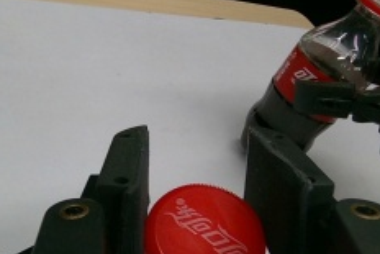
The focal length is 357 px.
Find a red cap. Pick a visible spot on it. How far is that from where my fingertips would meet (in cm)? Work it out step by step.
Where the fingertips would meet: pixel (205, 160), depth ≈ 11.2 cm
Red cap: pixel (203, 248), depth ≈ 8.7 cm
Ahead = object depth − fingertip depth = 8.7 − 11.2 = -2.5 cm
Right of the fingertips ≈ -0.3 cm
Down from the fingertips ≈ 2.1 cm
Distance = √(ahead² + right² + down²) = √((-2.5)² + (-0.3)² + 2.1²) = 3.3 cm
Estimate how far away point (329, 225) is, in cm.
7.6
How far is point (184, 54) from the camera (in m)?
0.41
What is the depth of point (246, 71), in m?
0.44
